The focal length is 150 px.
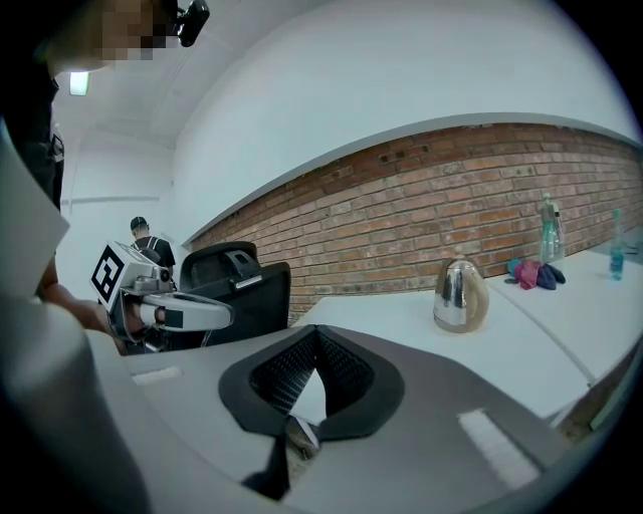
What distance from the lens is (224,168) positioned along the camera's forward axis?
96.2 centimetres

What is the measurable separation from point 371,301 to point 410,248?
300 millimetres

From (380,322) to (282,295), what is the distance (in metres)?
0.403

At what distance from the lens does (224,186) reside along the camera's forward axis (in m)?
0.973

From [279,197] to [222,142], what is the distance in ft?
2.529

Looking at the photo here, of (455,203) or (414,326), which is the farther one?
(455,203)

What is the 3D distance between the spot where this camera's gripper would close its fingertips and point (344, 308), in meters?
0.599

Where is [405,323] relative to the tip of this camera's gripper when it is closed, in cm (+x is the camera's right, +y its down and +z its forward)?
(28.5, 18.7, 32.5)

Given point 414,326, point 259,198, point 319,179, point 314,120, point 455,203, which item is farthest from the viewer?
point 259,198

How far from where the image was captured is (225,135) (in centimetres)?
94.4

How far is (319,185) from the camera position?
792 millimetres

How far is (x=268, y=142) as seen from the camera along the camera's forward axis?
745 mm

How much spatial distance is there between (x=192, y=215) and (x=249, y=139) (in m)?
1.088

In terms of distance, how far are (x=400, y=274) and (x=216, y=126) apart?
1862 mm

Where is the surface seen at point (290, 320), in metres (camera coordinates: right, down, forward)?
(-0.204, 0.497, 1.007)

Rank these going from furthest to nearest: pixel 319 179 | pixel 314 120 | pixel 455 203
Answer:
pixel 319 179 → pixel 314 120 → pixel 455 203

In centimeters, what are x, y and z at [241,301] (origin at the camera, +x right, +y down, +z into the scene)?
(-25.4, 16.8, 45.1)

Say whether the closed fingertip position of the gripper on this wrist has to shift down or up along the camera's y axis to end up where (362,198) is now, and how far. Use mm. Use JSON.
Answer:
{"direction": "up", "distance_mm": 304}

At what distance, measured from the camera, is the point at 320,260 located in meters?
0.844

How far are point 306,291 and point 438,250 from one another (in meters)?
0.735

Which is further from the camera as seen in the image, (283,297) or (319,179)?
(319,179)

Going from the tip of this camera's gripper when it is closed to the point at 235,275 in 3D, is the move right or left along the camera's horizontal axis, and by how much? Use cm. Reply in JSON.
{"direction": "left", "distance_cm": 23.6}

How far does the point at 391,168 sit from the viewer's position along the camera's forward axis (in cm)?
62.0

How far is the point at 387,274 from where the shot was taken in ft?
2.258

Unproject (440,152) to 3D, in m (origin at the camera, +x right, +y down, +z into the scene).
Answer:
(0.540, -0.439, 0.505)

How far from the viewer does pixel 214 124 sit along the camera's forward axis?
103.4 centimetres

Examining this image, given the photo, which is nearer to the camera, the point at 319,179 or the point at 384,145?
the point at 384,145
